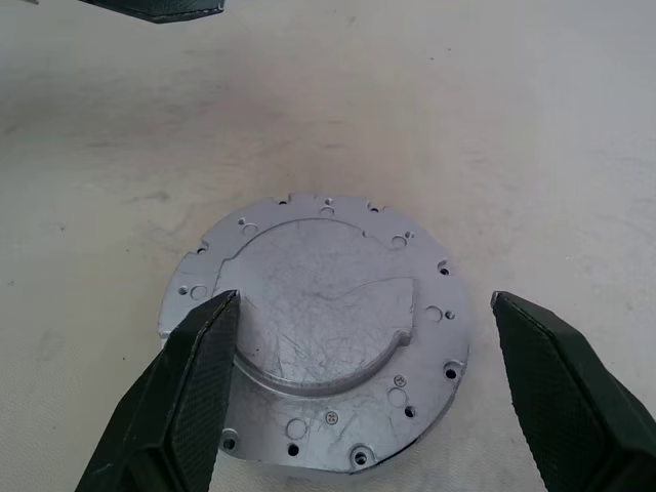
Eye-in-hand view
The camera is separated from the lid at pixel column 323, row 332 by 10.3cm.
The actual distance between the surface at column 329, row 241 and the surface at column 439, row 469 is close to 7.1cm.
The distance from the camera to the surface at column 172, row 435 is 6.2cm.
